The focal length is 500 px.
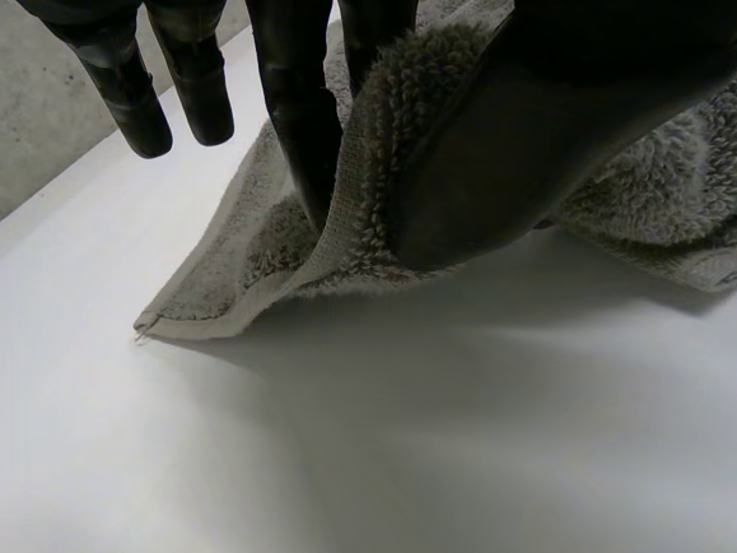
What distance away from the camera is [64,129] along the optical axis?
2.006 ft

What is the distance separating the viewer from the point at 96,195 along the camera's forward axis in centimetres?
51.7

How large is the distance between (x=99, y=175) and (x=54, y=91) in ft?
0.481

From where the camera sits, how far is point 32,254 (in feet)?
1.502

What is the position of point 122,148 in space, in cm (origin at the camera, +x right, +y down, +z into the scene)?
(-29.8, -15.5, 60.0)

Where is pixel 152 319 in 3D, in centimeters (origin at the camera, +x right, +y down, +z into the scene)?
(-14.2, 2.8, 32.5)

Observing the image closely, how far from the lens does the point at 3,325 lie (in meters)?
0.380

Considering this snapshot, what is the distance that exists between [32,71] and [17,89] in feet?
0.097

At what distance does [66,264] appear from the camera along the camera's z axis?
1.400 ft

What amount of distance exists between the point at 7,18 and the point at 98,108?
12.5cm

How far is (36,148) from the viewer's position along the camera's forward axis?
0.588 m

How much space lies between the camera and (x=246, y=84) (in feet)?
2.091

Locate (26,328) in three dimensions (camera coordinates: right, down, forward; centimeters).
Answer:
(-25.9, 3.9, 37.1)

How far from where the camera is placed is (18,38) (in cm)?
56.9

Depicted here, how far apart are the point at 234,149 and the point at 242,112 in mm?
88

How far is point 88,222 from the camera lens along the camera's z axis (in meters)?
0.477

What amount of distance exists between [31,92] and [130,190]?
0.214m

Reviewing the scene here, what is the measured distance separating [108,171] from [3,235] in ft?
0.408
